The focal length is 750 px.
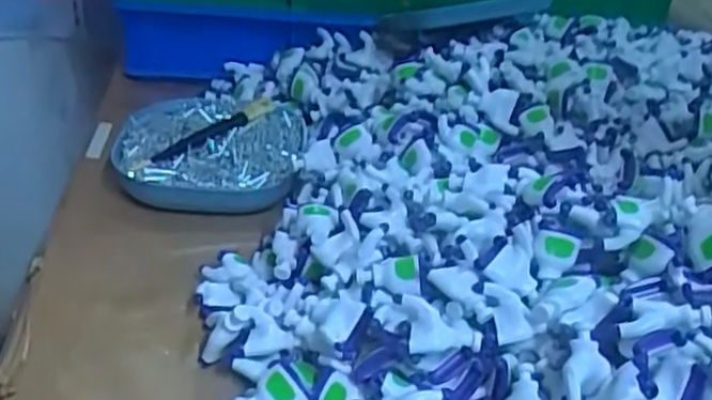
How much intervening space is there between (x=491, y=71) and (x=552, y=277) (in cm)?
22.6

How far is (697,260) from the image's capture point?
0.390 metres

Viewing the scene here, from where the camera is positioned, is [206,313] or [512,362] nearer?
[512,362]

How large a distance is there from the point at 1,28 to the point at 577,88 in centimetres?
76.5

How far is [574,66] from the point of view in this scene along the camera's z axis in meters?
0.609

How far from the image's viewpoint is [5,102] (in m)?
1.070

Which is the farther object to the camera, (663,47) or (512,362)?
(663,47)

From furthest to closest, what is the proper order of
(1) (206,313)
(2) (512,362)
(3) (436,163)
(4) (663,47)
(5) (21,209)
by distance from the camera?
1. (5) (21,209)
2. (4) (663,47)
3. (3) (436,163)
4. (1) (206,313)
5. (2) (512,362)

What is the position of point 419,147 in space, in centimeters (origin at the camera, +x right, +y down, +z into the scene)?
(4.4, -3.6, 52.0)

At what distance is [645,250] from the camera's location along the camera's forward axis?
403 millimetres

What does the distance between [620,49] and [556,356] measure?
348mm

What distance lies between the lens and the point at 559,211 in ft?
1.409

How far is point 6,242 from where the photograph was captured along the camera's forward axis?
118.1 cm

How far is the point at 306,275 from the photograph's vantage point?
46.2cm

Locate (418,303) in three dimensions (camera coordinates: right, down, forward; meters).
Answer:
(0.033, 0.054, 0.392)

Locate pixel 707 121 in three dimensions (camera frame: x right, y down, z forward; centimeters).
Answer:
(26.1, -5.8, 56.1)

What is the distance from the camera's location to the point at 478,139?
1.818ft

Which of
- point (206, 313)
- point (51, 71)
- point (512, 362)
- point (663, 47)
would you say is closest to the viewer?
point (512, 362)

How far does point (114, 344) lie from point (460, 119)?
0.291m

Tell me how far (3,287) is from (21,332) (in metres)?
0.864

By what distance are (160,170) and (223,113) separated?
75mm

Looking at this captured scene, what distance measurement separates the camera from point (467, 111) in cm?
56.5
